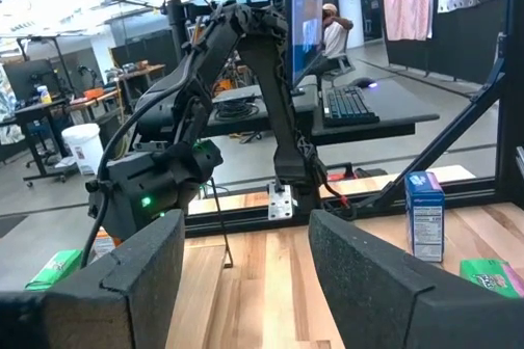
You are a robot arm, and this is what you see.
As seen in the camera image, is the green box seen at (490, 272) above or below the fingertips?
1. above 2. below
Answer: 2
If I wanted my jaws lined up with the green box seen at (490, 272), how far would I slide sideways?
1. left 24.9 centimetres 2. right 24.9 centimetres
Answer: 2
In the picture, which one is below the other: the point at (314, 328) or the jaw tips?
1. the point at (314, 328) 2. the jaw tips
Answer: 1
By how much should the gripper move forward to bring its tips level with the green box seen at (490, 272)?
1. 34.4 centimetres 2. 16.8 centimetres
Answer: 2
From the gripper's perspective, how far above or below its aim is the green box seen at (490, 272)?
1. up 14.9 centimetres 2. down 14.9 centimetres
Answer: 2
